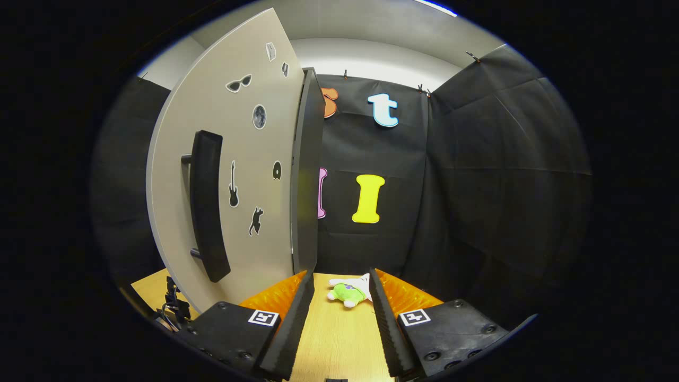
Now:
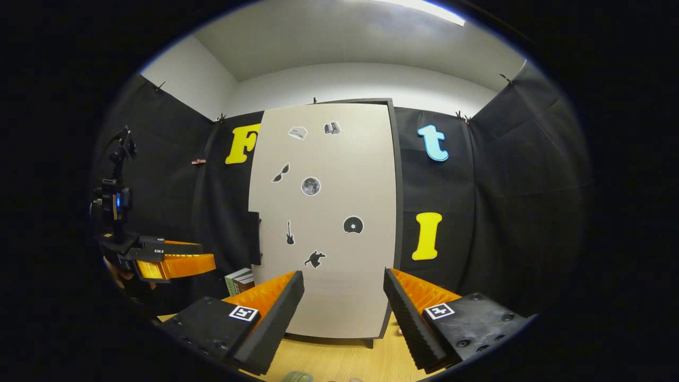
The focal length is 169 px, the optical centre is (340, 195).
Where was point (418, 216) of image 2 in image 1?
[358, 177]
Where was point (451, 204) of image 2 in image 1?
[397, 170]
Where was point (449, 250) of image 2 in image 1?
[392, 216]
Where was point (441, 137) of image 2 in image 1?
[393, 105]
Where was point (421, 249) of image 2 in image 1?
[362, 212]
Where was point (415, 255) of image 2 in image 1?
[354, 217]
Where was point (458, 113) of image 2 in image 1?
[420, 86]
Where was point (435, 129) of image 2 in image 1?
[388, 98]
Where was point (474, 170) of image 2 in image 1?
[427, 140]
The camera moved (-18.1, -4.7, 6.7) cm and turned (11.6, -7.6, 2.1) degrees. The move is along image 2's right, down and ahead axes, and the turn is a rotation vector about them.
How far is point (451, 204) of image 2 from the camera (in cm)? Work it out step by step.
Same point in image 1: (397, 170)
Lens distortion: too large to triangulate
Depth by eye ≈ 77.0 cm
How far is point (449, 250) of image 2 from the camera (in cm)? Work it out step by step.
Same point in image 1: (392, 216)
Lens distortion: too large to triangulate
Depth by eye ≈ 74.9 cm
